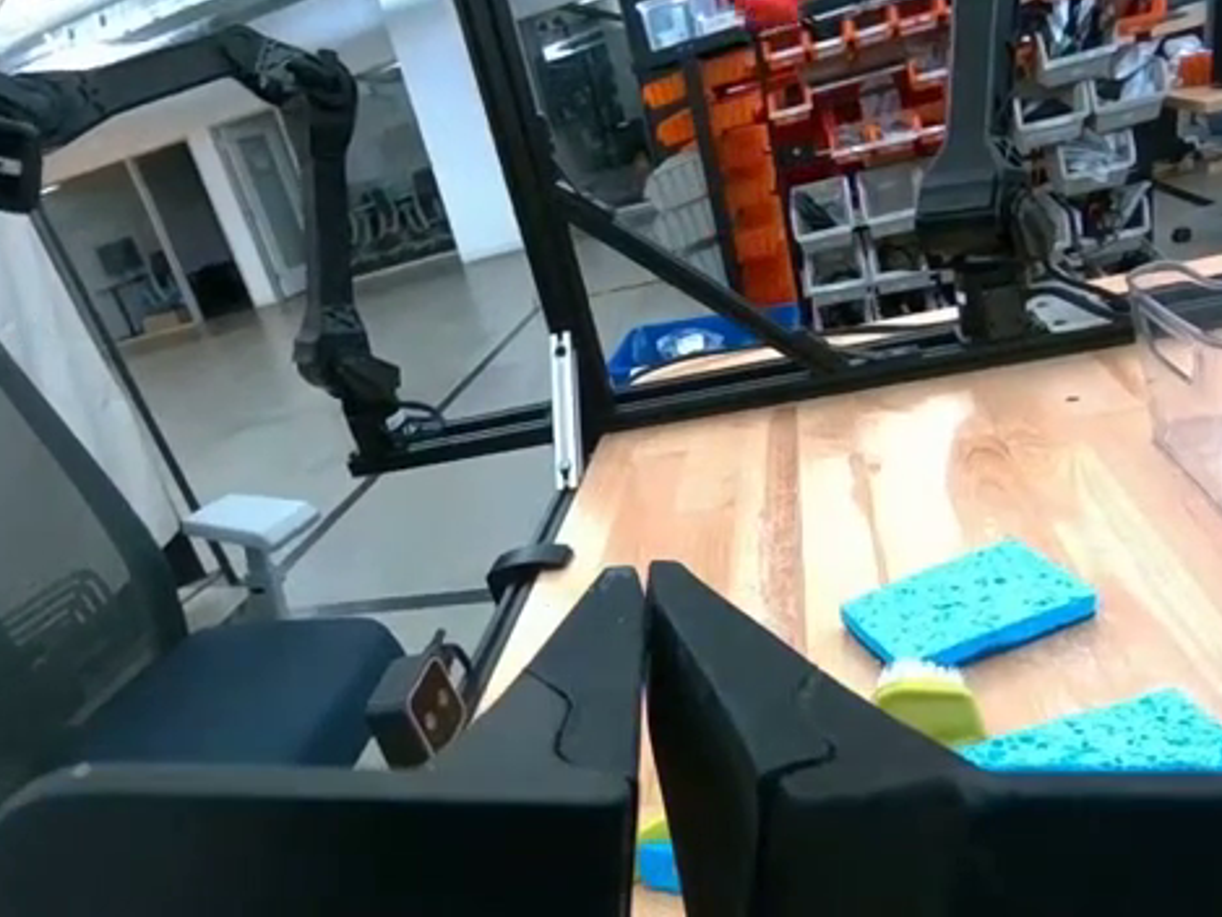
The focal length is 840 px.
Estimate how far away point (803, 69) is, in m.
2.171
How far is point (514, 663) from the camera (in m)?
0.511
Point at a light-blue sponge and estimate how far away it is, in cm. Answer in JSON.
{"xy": [978, 605], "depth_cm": 41.8}
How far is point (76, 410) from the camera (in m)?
2.341
